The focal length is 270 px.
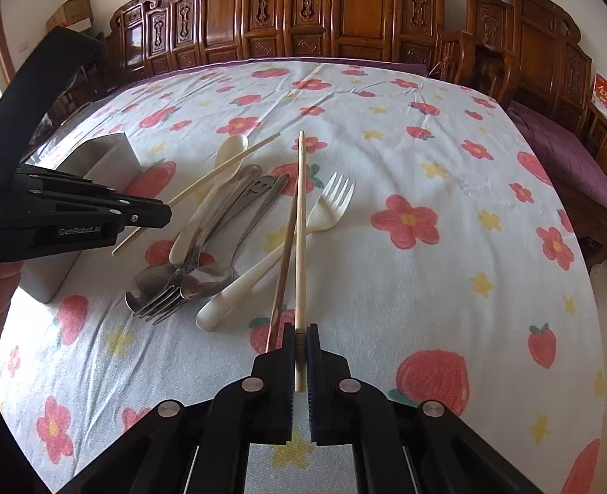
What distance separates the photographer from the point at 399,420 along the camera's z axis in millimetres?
66

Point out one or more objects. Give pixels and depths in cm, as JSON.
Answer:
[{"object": "brown chopstick", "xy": [286, 250], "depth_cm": 18.2}]

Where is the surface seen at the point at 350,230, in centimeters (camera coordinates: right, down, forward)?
(3.5, -1.2, 19.6)

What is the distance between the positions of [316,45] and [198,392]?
4.300 feet

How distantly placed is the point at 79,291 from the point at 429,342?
11.06 inches

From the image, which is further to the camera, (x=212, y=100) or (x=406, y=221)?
(x=212, y=100)

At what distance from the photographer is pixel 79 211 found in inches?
3.66

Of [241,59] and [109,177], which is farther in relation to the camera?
[241,59]

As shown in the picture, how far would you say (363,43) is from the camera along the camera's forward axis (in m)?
0.899

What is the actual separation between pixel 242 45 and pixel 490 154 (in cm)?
129.0

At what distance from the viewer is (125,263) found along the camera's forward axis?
0.629ft

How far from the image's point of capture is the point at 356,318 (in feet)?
0.506

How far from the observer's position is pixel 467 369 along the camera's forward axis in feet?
0.417

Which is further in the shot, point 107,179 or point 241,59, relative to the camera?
point 241,59

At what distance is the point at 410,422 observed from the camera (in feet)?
0.212

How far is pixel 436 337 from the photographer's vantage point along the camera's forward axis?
0.142 metres

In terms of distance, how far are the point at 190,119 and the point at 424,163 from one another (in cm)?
33.5

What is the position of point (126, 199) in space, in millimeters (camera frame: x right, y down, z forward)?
(-117, -33, 148)
